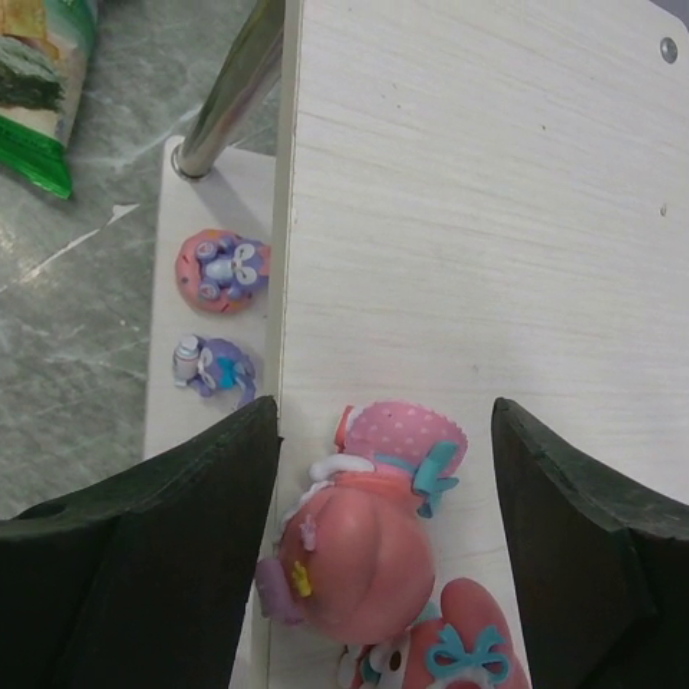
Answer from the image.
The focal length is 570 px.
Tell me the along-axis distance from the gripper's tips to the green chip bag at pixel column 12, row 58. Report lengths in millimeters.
288 millimeters more.

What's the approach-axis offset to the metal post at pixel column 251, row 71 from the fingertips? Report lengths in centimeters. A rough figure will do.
Looks like 20 centimeters.

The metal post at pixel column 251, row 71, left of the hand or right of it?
Left, that's it.

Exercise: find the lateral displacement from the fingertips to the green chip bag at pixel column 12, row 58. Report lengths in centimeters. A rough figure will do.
That's 25 centimeters left.

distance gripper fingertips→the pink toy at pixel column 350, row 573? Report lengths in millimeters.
That's about 43 millimeters.

